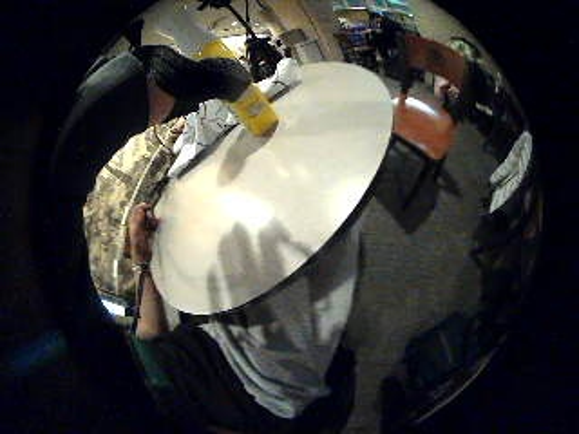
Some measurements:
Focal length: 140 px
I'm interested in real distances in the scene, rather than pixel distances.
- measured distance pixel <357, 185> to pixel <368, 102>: 0.125 m
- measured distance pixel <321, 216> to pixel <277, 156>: 0.087 m
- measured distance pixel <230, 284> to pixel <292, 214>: 0.082 m
